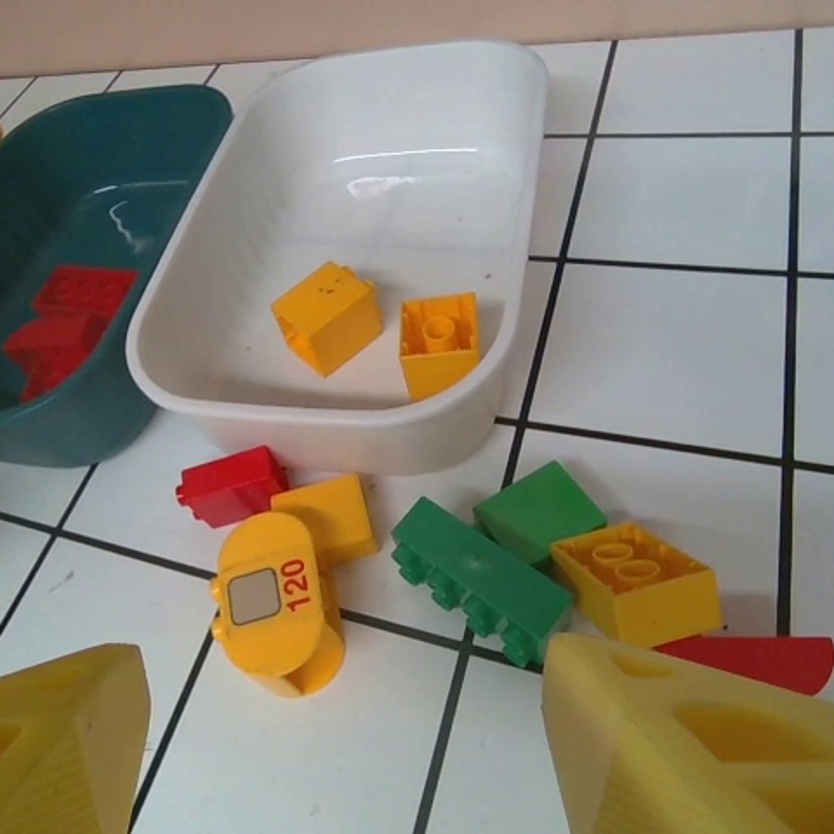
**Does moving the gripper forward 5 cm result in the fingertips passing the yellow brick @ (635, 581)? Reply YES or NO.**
NO.

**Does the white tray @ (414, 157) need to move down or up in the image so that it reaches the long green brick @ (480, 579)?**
Down.

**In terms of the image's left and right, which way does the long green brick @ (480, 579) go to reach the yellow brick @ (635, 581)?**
Right.

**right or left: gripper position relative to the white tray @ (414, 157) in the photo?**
Left.

